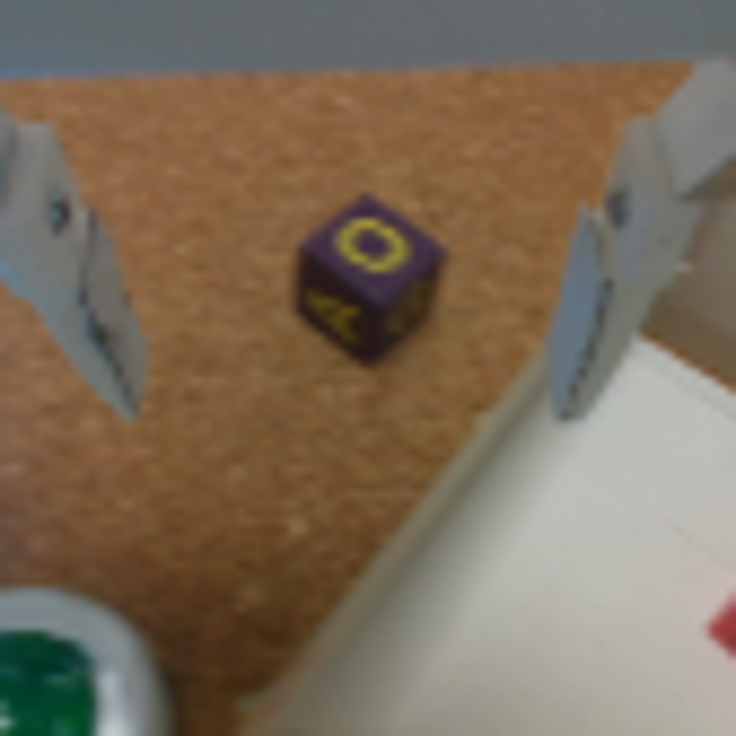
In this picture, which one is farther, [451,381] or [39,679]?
[451,381]

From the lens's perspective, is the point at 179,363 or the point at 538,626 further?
the point at 538,626

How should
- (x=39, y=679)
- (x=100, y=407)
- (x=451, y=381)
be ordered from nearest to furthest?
(x=39, y=679) < (x=100, y=407) < (x=451, y=381)

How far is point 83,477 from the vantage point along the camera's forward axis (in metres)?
0.279

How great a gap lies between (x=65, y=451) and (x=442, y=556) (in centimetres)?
17.6

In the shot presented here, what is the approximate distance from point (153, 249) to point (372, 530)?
0.131 metres

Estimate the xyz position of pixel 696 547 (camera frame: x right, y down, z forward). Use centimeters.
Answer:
(14.2, 7.9, 41.1)

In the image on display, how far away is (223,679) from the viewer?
251mm

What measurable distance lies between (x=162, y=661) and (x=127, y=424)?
7.6cm

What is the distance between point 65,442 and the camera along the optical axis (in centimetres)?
28.4

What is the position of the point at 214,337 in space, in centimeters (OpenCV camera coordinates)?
(-5.5, -1.1, 31.3)

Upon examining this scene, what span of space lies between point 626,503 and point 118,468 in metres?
0.238

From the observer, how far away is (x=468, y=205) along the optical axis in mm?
360

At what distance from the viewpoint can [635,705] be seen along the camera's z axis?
14.62 inches

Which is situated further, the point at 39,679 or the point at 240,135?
the point at 240,135

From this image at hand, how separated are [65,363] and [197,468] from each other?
0.058 m

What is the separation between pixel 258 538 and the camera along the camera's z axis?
274 millimetres

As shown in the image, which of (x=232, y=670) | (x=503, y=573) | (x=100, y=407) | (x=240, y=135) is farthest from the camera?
(x=503, y=573)

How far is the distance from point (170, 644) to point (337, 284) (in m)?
0.118

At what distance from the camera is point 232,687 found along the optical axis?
0.819ft

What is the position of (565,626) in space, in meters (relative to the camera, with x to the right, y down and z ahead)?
(0.078, 0.107, 0.385)

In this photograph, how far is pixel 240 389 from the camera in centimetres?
30.2

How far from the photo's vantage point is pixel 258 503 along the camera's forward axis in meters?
0.280
